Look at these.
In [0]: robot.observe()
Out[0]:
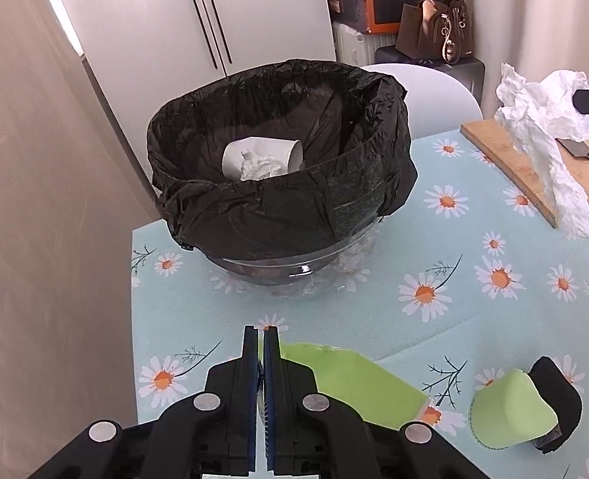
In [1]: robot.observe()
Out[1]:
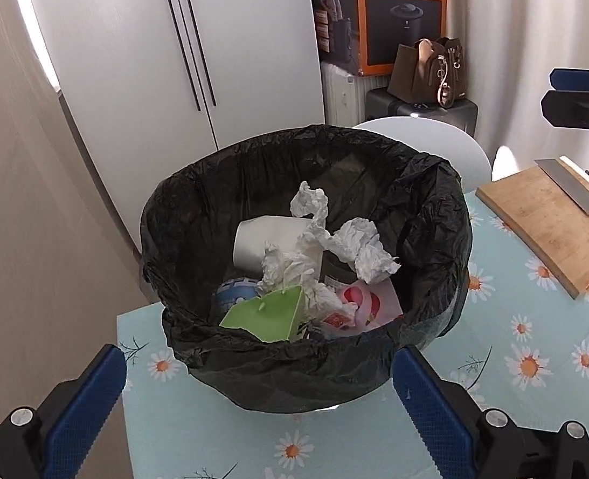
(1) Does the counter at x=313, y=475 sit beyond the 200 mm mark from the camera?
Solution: Yes
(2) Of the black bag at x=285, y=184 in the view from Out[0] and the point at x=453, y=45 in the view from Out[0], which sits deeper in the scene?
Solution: The point at x=453, y=45 in the view from Out[0]
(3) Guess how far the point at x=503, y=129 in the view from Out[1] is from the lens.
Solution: 1025 mm
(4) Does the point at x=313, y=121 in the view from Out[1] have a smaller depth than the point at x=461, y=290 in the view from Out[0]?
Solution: No
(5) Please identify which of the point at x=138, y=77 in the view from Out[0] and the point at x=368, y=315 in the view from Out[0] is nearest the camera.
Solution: The point at x=368, y=315 in the view from Out[0]
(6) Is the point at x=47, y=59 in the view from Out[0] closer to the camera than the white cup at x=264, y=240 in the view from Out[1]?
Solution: No
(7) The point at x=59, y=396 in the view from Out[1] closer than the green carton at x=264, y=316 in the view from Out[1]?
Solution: Yes
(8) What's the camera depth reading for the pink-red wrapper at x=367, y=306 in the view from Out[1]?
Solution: 281 mm
